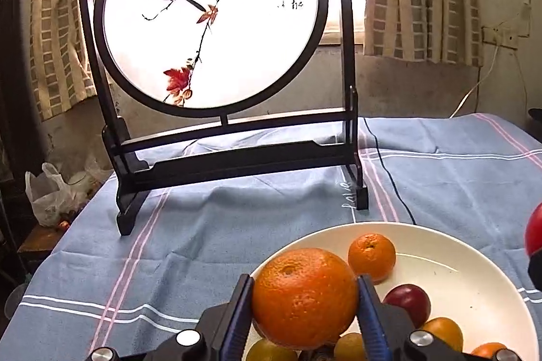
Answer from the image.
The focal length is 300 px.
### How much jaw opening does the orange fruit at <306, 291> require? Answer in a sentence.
A grasp on the orange fruit at <306, 291> requires a jaw opening of about 0.040 metres.

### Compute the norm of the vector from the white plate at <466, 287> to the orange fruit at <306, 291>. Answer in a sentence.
The orange fruit at <306, 291> lies at a distance from the white plate at <466, 287> of about 0.215 metres.

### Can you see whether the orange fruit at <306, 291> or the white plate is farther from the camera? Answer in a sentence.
Comparing the orange fruit at <306, 291> with the white plate, the object at greater depth is the white plate.

